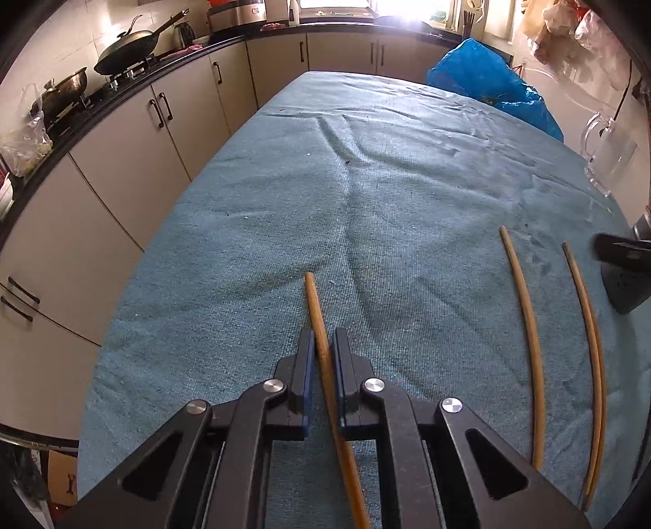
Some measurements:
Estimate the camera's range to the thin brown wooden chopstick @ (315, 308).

Around 13.4 centimeters

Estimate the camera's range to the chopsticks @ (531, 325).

Around 12.2 centimeters

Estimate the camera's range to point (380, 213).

Around 17.1 centimeters

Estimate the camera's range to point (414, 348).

Around 12.4 centimeters

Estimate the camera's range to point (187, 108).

Around 75.9 centimeters

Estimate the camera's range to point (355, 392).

Around 7.7 centimeters

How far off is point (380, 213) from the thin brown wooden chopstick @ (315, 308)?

Around 8.4 centimeters

